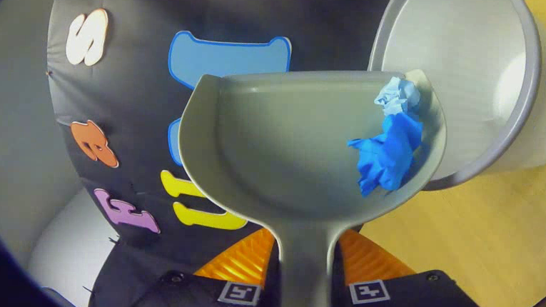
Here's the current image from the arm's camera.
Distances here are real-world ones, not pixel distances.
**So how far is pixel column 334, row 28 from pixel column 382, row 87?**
~316 mm.

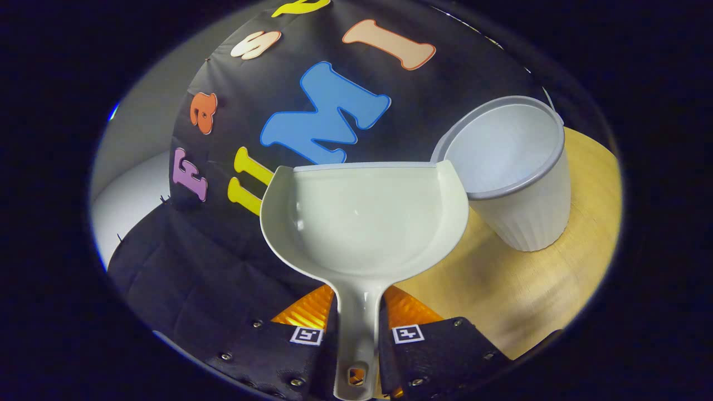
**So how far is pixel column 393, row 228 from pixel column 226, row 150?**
~652 mm.

